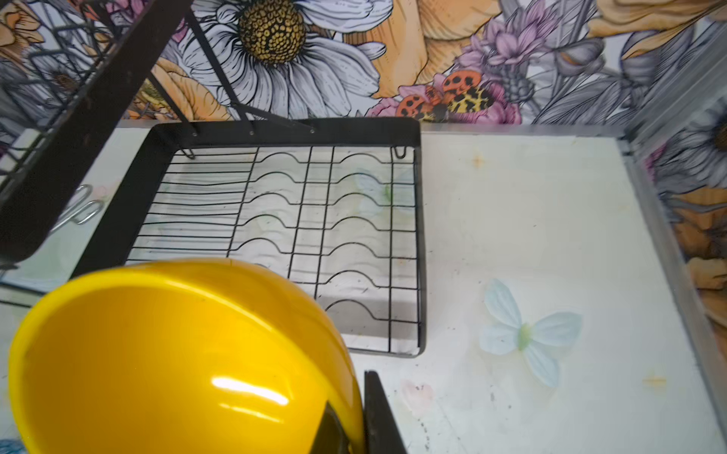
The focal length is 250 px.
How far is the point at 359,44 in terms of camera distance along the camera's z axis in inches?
14.10

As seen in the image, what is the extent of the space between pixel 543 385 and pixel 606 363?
0.238ft

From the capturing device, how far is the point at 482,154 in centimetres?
39.3

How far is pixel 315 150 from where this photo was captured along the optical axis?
15.69 inches

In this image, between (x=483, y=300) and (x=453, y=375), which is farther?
(x=483, y=300)

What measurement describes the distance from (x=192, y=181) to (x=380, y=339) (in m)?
0.378

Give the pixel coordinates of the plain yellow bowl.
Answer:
(177, 354)

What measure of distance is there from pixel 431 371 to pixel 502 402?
0.075 m

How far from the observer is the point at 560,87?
1.229ft

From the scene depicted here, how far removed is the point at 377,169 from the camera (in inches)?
14.65

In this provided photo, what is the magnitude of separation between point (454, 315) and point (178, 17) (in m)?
0.358

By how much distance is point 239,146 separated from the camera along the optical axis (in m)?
0.418

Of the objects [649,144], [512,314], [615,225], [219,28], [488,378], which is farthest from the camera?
[649,144]

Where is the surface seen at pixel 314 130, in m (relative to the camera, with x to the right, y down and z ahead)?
(-0.062, -0.150, 0.371)

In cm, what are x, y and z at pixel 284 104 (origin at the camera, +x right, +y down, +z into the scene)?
(-13.2, -23.2, 46.3)

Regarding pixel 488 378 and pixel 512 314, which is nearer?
pixel 488 378

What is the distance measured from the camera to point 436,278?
0.324m

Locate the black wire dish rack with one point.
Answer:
(299, 131)

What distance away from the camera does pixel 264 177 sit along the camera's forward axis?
1.268 ft
